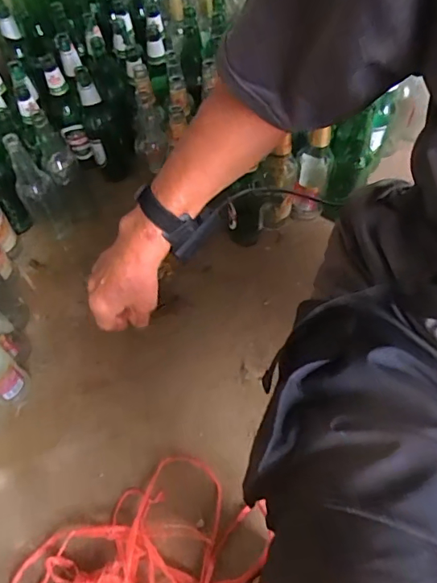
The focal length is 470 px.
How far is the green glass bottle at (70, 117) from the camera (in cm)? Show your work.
Edges: (50, 54), (80, 163)
Real size ≈ 24.1 cm
Size in the image = √((80 - 50)² + (163 - 54)²) = 113 px
Distance = focal length · real size / size in the image = 470 · 24.1 / 113 = 100.2 cm
